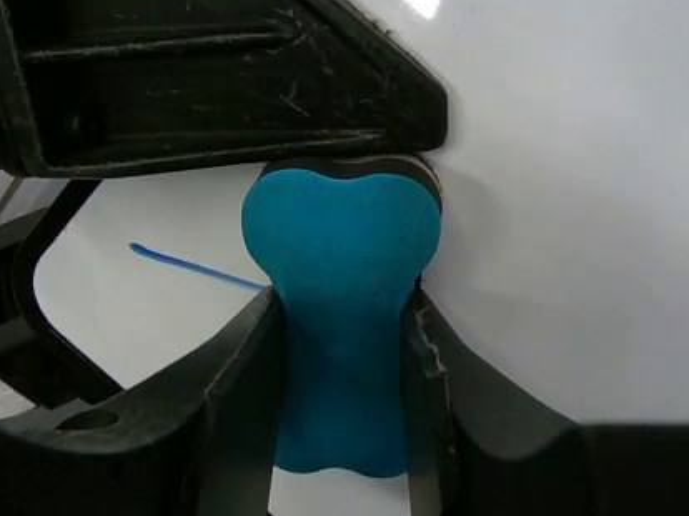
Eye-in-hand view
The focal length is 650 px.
<question>What's the depth of the eraser at pixel (x=340, y=308) in this frame?
Options: 0.070m | 0.127m</question>
<answer>0.127m</answer>
<question>Guess how far the short blue stroke at pixel (x=190, y=265) is from the lens.
Options: 0.290m | 0.162m</question>
<answer>0.162m</answer>
<question>Out of the point at (x=178, y=217) and the point at (x=488, y=133), which one is the farther away?
Options: the point at (x=488, y=133) | the point at (x=178, y=217)</question>
<answer>the point at (x=178, y=217)</answer>
<question>Where along the depth axis is the point at (x=337, y=355), counting from the camera?
Options: 0.222m | 0.132m</question>
<answer>0.132m</answer>
<question>Estimate depth: the point at (x=363, y=168).
Options: 0.197m | 0.047m | 0.122m | 0.075m</question>
<answer>0.122m</answer>
<question>Let me know the depth of the white board at pixel (x=641, y=122).
Options: 0.128m | 0.082m | 0.199m</question>
<answer>0.128m</answer>
<question>How far is the short blue stroke at pixel (x=190, y=265) from the eraser at pixel (x=340, y=308)?
Options: 0.110m | 0.024m | 0.012m | 0.052m</question>
<answer>0.052m</answer>
<question>What's the distance between the point at (x=363, y=168) and the white board at pixel (x=641, y=122)?
Options: 0.034m | 0.020m | 0.058m</question>
<answer>0.058m</answer>
